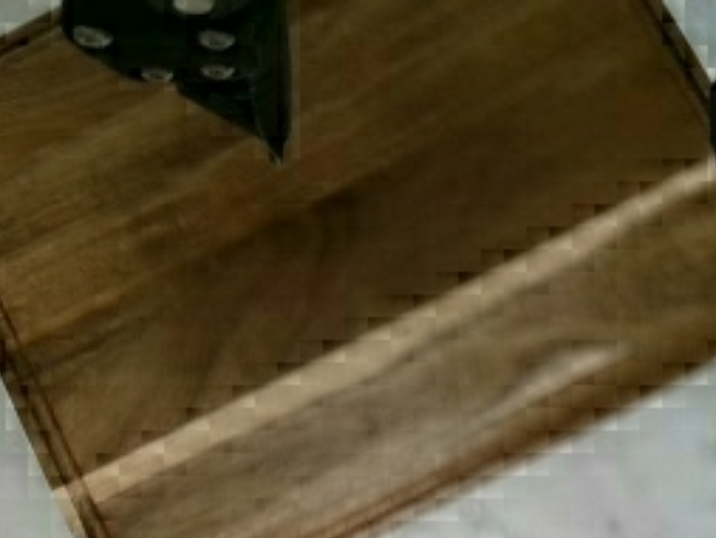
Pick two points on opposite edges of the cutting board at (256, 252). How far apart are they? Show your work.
Real size ≈ 39.8 cm
Edges: (4, 379), (682, 40)
Apparent size = √((682 − 4)² + (379 − 40)²) = 758 px
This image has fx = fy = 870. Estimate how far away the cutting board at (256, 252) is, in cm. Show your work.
Depth = focal length × real size / apparent size = 870 × 39.8 / 758 = 45.7 cm
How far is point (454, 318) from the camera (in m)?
0.448
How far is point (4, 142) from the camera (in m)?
0.459
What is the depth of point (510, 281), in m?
0.450
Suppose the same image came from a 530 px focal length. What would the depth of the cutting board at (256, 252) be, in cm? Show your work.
Depth = focal length × real size / apparent size = 530 × 39.8 / 758 = 27.8 cm
